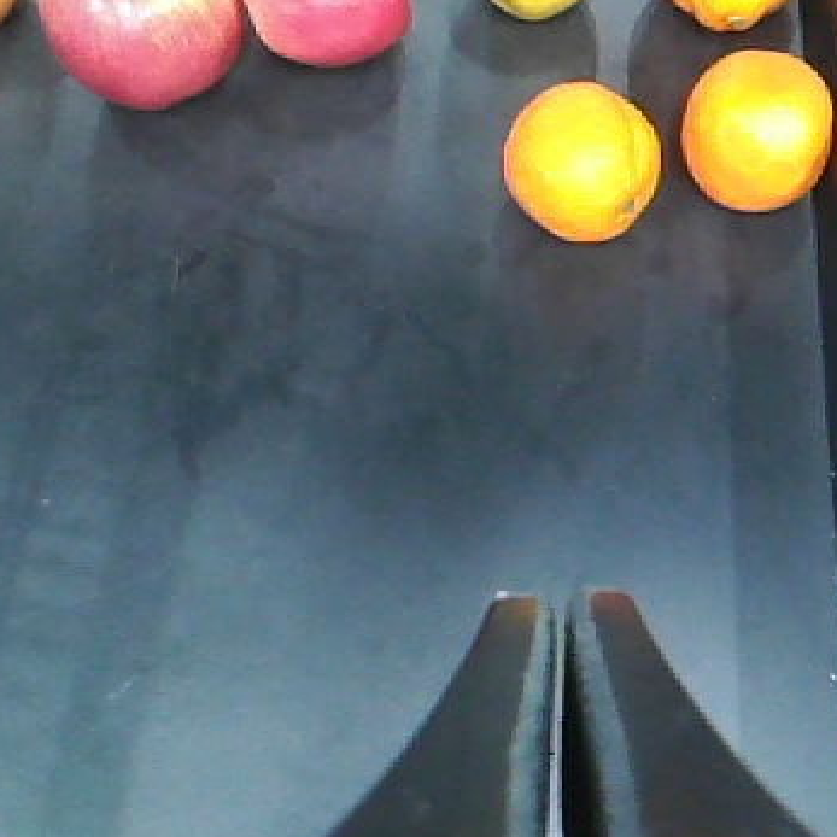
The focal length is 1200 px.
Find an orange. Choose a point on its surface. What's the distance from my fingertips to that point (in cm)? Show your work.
Where the fingertips would meet: pixel (564, 683), depth ≈ 12.0 cm
Orange: pixel (582, 150), depth ≈ 54.6 cm
Ahead = object depth − fingertip depth = 54.6 − 12.0 = 42.6 cm
Right of the fingertips ≈ 0.8 cm
Down from the fingertips ≈ -13.7 cm
Straight-line distance = √(ahead² + right² + down²) = √(42.6² + 0.8² + (-13.7)²) = 44.8 cm
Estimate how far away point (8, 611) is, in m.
0.50
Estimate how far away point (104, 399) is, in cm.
54.9
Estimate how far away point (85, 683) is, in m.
0.49
